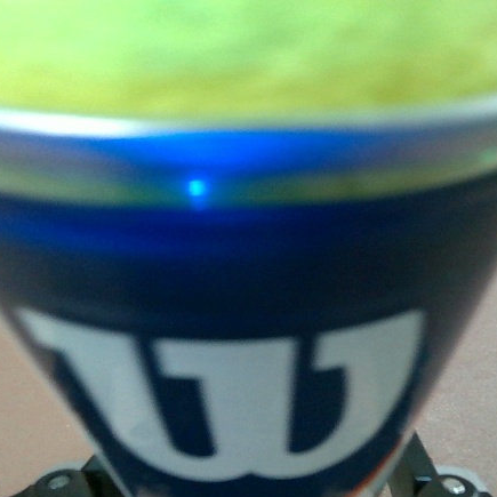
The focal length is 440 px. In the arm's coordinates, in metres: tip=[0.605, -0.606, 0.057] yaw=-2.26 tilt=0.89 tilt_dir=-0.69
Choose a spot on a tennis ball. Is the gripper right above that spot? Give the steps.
Tennis ball: pixel (123, 57)
Where the gripper would land: (270, 446)
Error right in the image ≈ -0.089 m
Error up in the image ≈ 0.203 m
Image right, in the arm's axes = (cos(yaw), sin(yaw)) = (cos(-2.26), sin(-2.26)) = (-0.636, -0.772)
Image up, in the arm's axes = (-sin(yaw), cos(yaw)) = (0.772, -0.636)
Move = error right * image right + error up * image up = -0.089 * (-0.636, -0.772) + 0.203 * (0.772, -0.636) = (0.213, -0.060) m
Goal = tip + move = (0.605, -0.606) + (0.213, -0.060) = (0.818, -0.666) m
Distance to move = sqrt(0.213^2 + (-0.060)^2) = 0.221 m
Lined up (within 0.02 m)? 0.221 >= 0.02, so no
